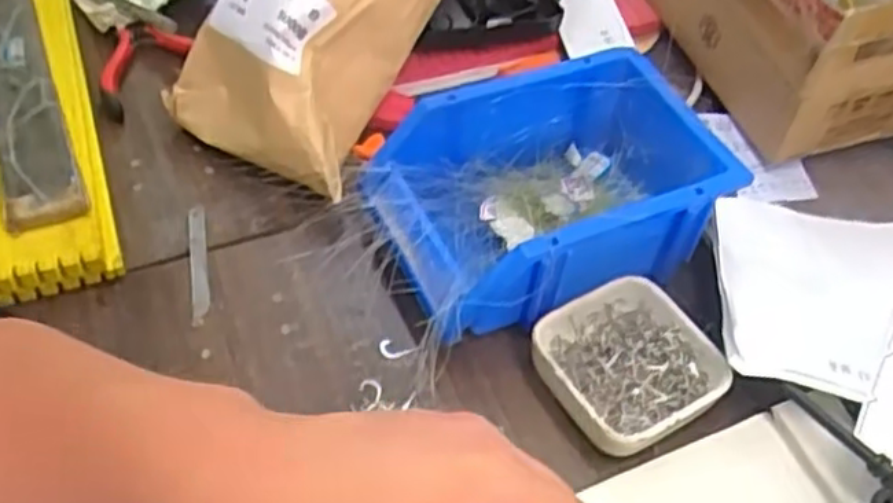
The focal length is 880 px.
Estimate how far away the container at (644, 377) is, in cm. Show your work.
Edge pixels: (577, 297), (678, 430)
Actual size: about 8.7 cm
Size in the image = sqrt((678 - 577)^2 + (430 - 297)^2) = 167 px
Distance from the camera = focal length * actual size / size in the image = 880 * 8.7 / 167 = 45.8 cm
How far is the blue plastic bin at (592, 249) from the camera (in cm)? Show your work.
Edge pixels: (401, 264), (730, 149)
Actual size: about 19.8 cm
Size in the image = sqrt((730 - 401)^2 + (264 - 149)^2) = 349 px
Distance from the camera = focal length * actual size / size in the image = 880 * 19.8 / 349 = 49.9 cm
